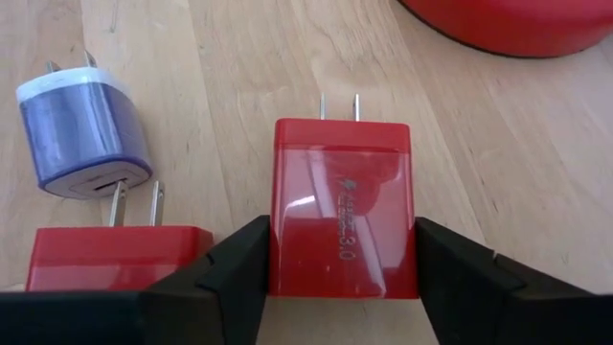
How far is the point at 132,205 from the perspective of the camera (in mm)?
115

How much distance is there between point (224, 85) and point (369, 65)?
0.066 meters

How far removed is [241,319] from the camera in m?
0.072

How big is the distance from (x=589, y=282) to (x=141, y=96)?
19.2 centimetres

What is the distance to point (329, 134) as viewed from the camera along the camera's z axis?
0.325ft

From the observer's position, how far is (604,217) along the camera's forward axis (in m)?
0.124

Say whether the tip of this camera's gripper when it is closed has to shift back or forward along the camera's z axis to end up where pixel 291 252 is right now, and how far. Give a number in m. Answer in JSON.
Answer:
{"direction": "back", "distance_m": 0.020}

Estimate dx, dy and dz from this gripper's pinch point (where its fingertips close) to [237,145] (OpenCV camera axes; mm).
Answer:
(-39, -30, 16)

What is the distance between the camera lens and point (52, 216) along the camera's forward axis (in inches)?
4.41

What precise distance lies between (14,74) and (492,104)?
20.8cm

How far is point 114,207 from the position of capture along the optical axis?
109mm

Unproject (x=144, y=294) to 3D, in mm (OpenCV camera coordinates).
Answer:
(-20, 14, 37)

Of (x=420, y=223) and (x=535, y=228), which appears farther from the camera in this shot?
(x=535, y=228)

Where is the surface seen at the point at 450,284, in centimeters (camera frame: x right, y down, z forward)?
(3.5, 2.7, 7.6)

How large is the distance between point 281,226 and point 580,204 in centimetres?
12.5

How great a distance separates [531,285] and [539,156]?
0.097 metres

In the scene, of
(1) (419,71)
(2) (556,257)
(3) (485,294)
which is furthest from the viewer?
(1) (419,71)

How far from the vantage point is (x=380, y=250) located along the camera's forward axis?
9.0 centimetres

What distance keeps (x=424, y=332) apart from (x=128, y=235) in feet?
0.331

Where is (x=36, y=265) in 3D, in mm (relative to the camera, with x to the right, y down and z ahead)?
(-72, 24, 81)

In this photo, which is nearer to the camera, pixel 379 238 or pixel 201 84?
pixel 379 238

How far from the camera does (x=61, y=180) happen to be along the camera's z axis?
0.091m

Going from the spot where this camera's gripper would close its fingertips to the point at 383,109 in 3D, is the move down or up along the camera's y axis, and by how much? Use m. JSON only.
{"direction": "up", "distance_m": 0.047}

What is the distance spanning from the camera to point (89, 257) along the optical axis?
0.082 metres

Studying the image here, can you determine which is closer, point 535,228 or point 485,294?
point 485,294

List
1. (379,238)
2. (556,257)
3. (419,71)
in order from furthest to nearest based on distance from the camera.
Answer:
(419,71) > (556,257) > (379,238)

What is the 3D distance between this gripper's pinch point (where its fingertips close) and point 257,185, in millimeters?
35
